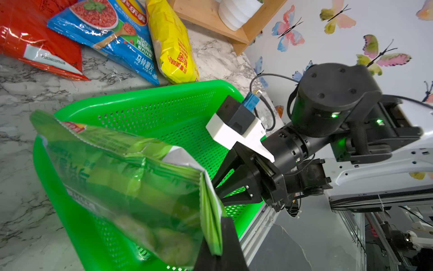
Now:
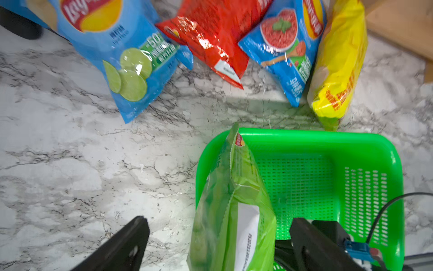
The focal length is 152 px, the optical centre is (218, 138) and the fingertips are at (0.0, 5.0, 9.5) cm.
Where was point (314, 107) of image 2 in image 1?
[167, 73]
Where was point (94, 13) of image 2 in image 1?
out of view
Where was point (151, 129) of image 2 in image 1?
out of view
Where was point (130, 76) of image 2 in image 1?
out of view
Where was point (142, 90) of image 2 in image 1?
out of view
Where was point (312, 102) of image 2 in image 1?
[162, 69]
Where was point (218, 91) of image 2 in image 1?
[56, 91]
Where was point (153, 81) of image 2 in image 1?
out of view
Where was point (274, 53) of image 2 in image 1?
[102, 33]
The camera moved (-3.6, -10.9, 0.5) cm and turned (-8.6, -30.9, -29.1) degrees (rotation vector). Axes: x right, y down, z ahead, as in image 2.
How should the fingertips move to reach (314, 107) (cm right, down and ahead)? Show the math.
Match in image 1: (167, 73)
Lens distortion: small
Without the rotation = (167, 73) rotated by (8.6, 30.9, 29.1) degrees = (296, 45)
Disparity in y = 45 - 107 = -62 px
Pixels from centre = 45 - 138 = -93 px
Depth = (focal length · move down - pixels from centre · move ahead) / disparity = (152 · (-10.9) - (-93) · 0.5) / (-62) = (-1656.8 - (-46.5)) / (-62) = -1610.3 / (-62) = 26.0 cm
Right of the camera ≈ 16.5 cm
Down from the camera ≈ -4.9 cm
From the fingertips = (right, down, depth) - fingertips = (16.5, -4.9, 26.0) - (0.0, 5.0, 9.5) = (16.5, -9.9, 16.5) cm
If I closed now, would that point be between the fingertips? no
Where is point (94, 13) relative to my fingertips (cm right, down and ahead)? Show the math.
Match in image 1: out of view, so can't triangulate
Depth ≈ 19.1 cm
Right of the camera ≈ -15.6 cm
Down from the camera ≈ -14.7 cm
From the fingertips = (right, down, depth) - fingertips = (-15.6, -14.7, 19.1) - (0.0, 5.0, 9.5) = (-15.6, -19.7, 9.6) cm
If I closed now, would that point be between the fingertips? no
